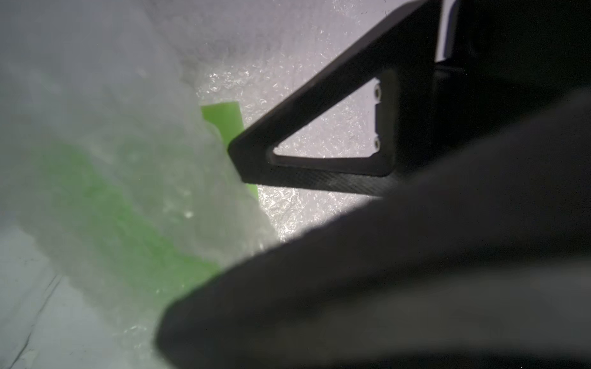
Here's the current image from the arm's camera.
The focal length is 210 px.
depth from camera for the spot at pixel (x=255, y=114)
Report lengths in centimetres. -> about 17 cm
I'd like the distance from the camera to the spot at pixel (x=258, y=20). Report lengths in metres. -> about 0.16 m
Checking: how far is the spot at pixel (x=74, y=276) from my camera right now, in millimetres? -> about 126 mm
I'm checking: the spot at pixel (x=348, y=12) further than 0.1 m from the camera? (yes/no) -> yes
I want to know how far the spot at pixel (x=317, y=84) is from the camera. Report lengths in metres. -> about 0.07 m
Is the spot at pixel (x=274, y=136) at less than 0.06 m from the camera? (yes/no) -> no
